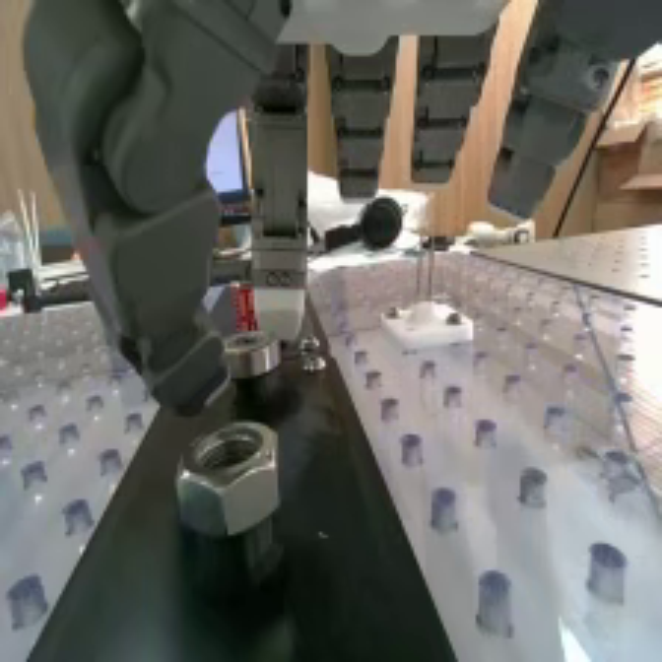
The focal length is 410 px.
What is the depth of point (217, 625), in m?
0.070
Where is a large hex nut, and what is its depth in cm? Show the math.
Position in the image: (229, 477)
Opposite edges: (227, 430), (227, 536)
Size in the image = 536 - 430 = 106 px
True size ≈ 2.0 cm
Distance from the camera = focal length · true size / size in the image = 410 · 2.0 / 106 = 7.7 cm
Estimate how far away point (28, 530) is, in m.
0.109
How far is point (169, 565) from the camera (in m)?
0.082
